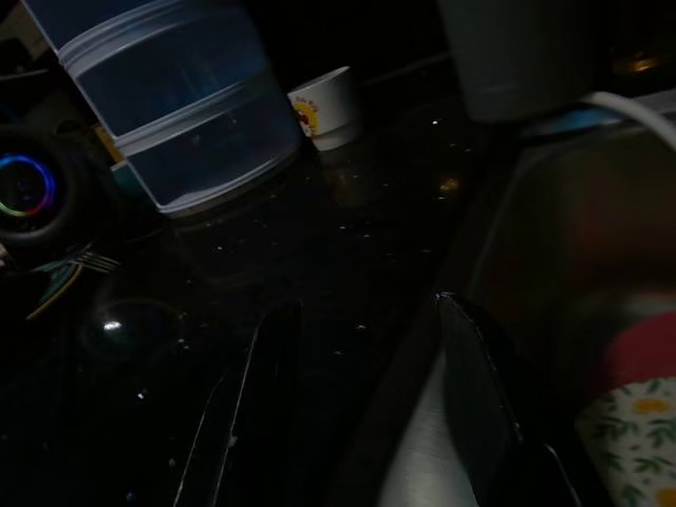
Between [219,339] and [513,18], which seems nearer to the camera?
[219,339]

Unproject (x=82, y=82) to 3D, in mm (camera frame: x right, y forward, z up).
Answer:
(-306, 506, 195)

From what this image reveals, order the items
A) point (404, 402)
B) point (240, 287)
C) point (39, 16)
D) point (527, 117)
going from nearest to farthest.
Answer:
point (404, 402) → point (240, 287) → point (527, 117) → point (39, 16)

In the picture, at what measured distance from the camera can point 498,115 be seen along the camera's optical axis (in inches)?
15.11

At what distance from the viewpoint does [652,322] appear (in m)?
0.381

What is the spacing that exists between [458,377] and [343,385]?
104 mm

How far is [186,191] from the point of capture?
0.573m

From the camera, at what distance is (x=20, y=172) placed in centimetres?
52.3

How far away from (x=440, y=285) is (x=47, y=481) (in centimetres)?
22.4

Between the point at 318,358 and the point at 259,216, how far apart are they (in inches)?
10.21

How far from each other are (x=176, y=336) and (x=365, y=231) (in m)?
0.150

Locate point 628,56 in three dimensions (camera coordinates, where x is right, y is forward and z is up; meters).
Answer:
(0.254, 0.367, 0.164)

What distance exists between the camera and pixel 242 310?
0.918 feet

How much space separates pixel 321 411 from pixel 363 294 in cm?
8.0

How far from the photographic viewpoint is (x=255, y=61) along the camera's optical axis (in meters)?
0.581

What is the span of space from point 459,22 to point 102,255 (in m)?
0.461

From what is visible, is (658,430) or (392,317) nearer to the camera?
(392,317)

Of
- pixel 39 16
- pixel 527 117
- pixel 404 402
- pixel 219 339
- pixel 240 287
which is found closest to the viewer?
pixel 404 402

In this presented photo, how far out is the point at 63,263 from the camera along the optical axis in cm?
49.1

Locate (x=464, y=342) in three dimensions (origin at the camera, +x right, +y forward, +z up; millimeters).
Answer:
(27, 92, -21)

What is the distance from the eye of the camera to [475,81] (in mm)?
385

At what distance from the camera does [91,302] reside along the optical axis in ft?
1.364

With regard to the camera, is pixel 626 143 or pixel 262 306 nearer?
pixel 262 306
